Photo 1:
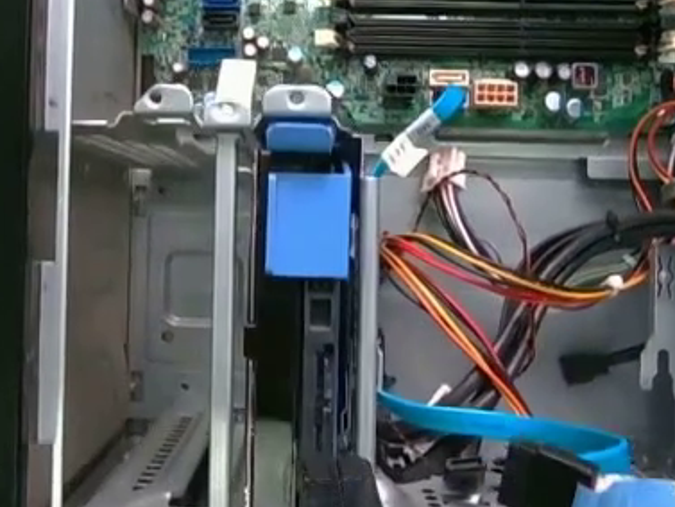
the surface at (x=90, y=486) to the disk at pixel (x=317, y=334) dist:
111 mm
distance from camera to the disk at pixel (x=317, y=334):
186 mm
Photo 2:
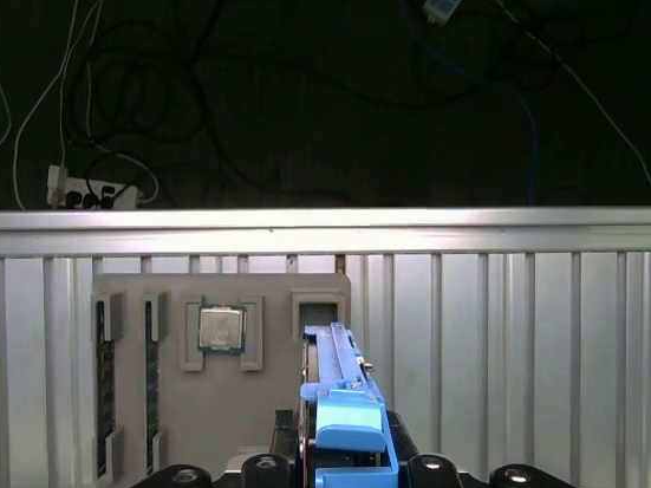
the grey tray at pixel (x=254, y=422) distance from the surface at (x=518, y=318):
236 mm
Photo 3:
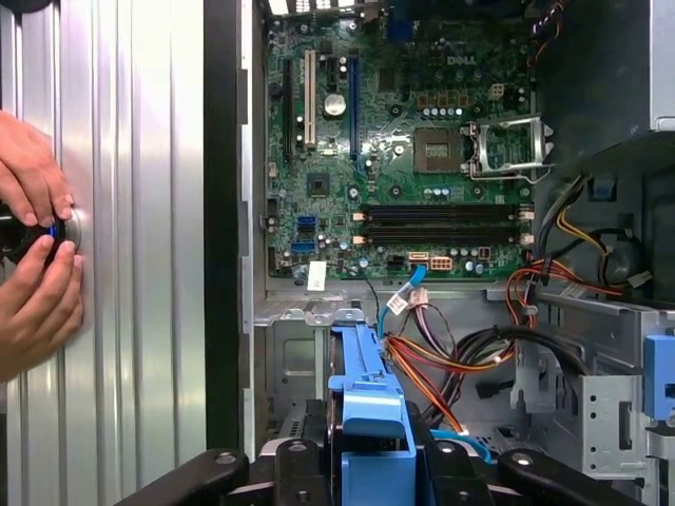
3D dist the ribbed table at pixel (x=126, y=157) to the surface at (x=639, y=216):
496 mm
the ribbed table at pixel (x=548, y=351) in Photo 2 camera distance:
398 mm
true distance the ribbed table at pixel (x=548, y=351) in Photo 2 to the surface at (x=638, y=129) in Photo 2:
1165 mm
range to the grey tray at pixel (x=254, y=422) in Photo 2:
375 mm
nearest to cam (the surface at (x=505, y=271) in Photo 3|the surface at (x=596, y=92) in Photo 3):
the surface at (x=596, y=92) in Photo 3
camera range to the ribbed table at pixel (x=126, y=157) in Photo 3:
412 mm
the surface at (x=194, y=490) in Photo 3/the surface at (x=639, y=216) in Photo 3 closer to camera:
the surface at (x=194, y=490) in Photo 3
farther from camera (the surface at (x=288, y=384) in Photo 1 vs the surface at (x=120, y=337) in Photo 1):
the surface at (x=120, y=337) in Photo 1
